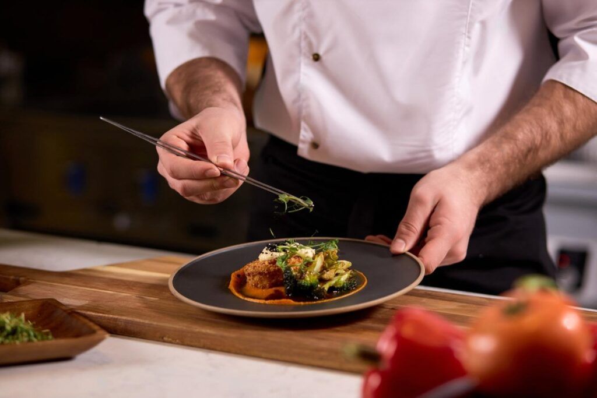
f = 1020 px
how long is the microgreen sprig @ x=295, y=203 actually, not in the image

Best guess, 1.9 inches.

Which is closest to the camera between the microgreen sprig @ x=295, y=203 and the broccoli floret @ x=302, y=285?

Closer: the broccoli floret

